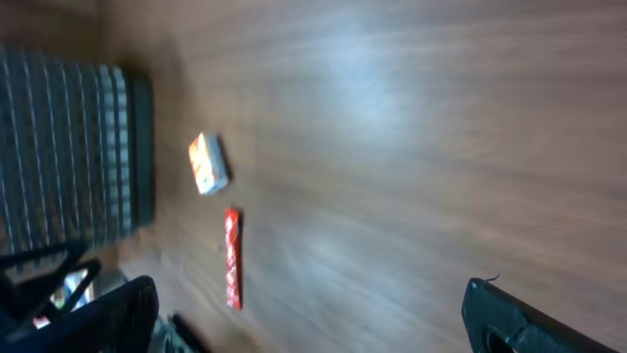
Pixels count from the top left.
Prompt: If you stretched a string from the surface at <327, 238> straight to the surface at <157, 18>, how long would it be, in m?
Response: 0.496 m

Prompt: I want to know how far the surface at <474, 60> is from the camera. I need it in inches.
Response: 8.6 in

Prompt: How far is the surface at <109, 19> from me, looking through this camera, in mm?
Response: 724 mm

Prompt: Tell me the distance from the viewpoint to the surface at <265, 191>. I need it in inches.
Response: 15.6 in

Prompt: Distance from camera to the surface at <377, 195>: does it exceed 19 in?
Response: no

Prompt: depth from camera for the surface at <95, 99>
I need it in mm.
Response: 546 mm

